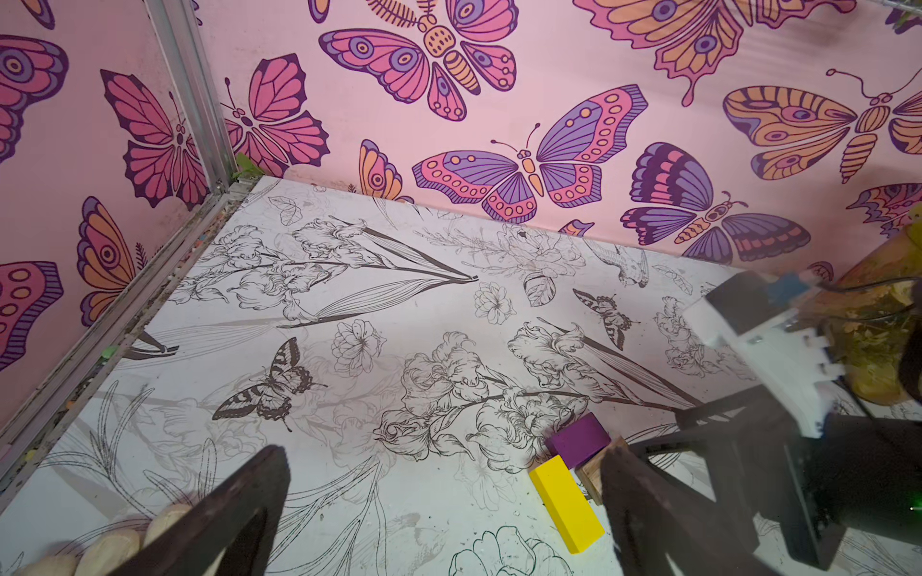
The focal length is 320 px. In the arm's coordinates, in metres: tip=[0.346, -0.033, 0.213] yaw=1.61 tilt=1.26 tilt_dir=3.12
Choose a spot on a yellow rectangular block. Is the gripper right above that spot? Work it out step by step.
Yellow rectangular block: at (581, 529)
Where the gripper would land: (393, 563)
Offset right in the picture ≈ 0.147 m
Offset up in the picture ≈ 0.022 m
Picture right, in the arm's axes = (cos(yaw), sin(yaw)) = (cos(1.61), sin(1.61)) = (-0.039, 0.999)
Picture up, in the arm's axes = (-sin(yaw), cos(yaw)) = (-0.999, -0.039)
Move = offset right × picture right + offset up × picture up = 0.147 × (-0.039, 0.999) + 0.022 × (-0.999, -0.039) = (-0.028, 0.146) m
New position = tip + move = (0.346, -0.033) + (-0.028, 0.146) = (0.318, 0.113) m
Distance to move = √((-0.028)² + 0.146²) = 0.149 m
Lined up (within 0.02 m)? 0.149 ≥ 0.02, so no
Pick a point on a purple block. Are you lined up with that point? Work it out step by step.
Purple block: at (581, 440)
Where the gripper would land: (393, 563)
Offset right in the picture ≈ 0.168 m
Offset up in the picture ≈ 0.088 m
Picture right, in the arm's axes = (cos(yaw), sin(yaw)) = (cos(1.61), sin(1.61)) = (-0.039, 0.999)
Picture up, in the arm's axes = (-sin(yaw), cos(yaw)) = (-0.999, -0.039)
Move = offset right × picture right + offset up × picture up = 0.168 × (-0.039, 0.999) + 0.088 × (-0.999, -0.039) = (-0.094, 0.164) m
New position = tip + move = (0.346, -0.033) + (-0.094, 0.164) = (0.252, 0.131) m
Distance to move = √((-0.094)² + 0.164²) = 0.189 m
Lined up (within 0.02 m)? 0.189 ≥ 0.02, so no
